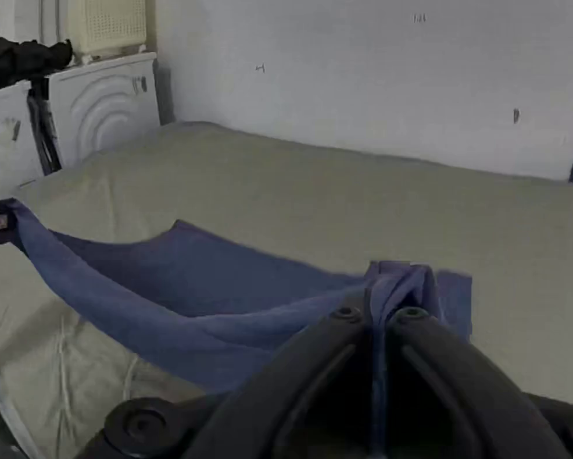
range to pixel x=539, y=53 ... 66.1cm.
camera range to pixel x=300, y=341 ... 9.1cm.
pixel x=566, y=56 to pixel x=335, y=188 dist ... 81.0cm.
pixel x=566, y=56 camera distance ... 61.3cm.
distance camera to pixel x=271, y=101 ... 129.6cm.
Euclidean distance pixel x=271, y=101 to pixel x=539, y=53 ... 102.4cm.
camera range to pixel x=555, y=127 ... 74.1cm.
